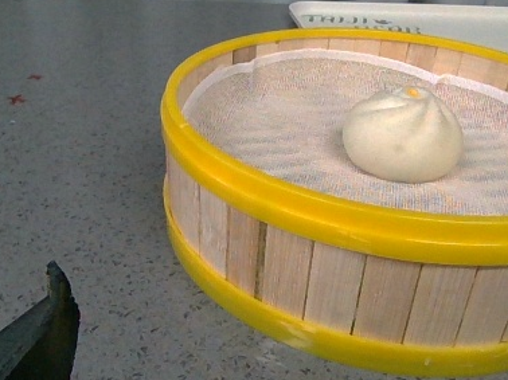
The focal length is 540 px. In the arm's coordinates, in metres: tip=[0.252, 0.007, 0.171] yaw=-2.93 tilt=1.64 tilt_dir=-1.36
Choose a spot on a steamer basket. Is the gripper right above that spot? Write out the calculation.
Steamer basket: pixel (262, 254)
Going straight down, the gripper lands: below the image
Error right in the image: about -0.003 m
Error up in the image: about 0.081 m
Image right, in the arm's axes = (cos(yaw), sin(yaw)) = (cos(-2.93), sin(-2.93)) = (-0.978, -0.210)
Image up, in the arm's axes = (-sin(yaw), cos(yaw)) = (0.210, -0.978)
Move = error right * image right + error up * image up = -0.003 * (-0.978, -0.210) + 0.081 * (0.210, -0.978) = (0.020, -0.079) m
New position = tip + move = (0.252, 0.007) + (0.020, -0.079) = (0.272, -0.072) m
Length of the move = sqrt(0.020^2 + (-0.079)^2) = 0.081 m
Lined up (within 0.02 m)? 0.081 >= 0.02, so no
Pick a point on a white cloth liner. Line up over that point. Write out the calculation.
White cloth liner: pixel (276, 126)
Going straight down, the gripper lands: below the image
Error right in the image: about 0.008 m
Error up in the image: about 0.209 m
Image right, in the arm's axes = (cos(yaw), sin(yaw)) = (cos(-2.93), sin(-2.93)) = (-0.978, -0.210)
Image up, in the arm's axes = (-sin(yaw), cos(yaw)) = (0.210, -0.978)
Move = error right * image right + error up * image up = 0.008 * (-0.978, -0.210) + 0.209 * (0.210, -0.978) = (0.036, -0.206) m
New position = tip + move = (0.252, 0.007) + (0.036, -0.206) = (0.288, -0.199) m
Length of the move = sqrt(0.036^2 + (-0.206)^2) = 0.209 m
Lined up to begin with (within 0.02 m)? 0.209 >= 0.02, so no
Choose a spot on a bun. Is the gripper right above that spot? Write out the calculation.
Bun: pixel (403, 133)
Going straight down, the gripper lands: below the image
Error right in the image: about 0.064 m
Error up in the image: about 0.155 m
Image right, in the arm's axes = (cos(yaw), sin(yaw)) = (cos(-2.93), sin(-2.93)) = (-0.978, -0.210)
Image up, in the arm's axes = (-sin(yaw), cos(yaw)) = (0.210, -0.978)
Move = error right * image right + error up * image up = 0.064 * (-0.978, -0.210) + 0.155 * (0.210, -0.978) = (-0.030, -0.165) m
New position = tip + move = (0.252, 0.007) + (-0.030, -0.165) = (0.222, -0.158) m
Length of the move = sqrt((-0.030)^2 + (-0.165)^2) = 0.168 m
Lined up (within 0.02 m)? 0.168 >= 0.02, so no
